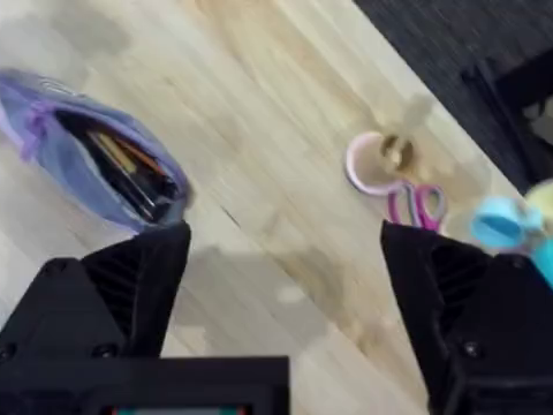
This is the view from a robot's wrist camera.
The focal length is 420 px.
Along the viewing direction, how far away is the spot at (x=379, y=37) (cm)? about 56.0 centimeters
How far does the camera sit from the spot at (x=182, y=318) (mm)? about 471 millimeters
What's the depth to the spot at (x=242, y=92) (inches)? about 20.2 inches
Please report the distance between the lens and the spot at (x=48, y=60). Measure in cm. about 46.9 centimeters
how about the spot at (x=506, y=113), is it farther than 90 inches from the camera no
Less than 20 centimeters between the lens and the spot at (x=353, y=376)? no
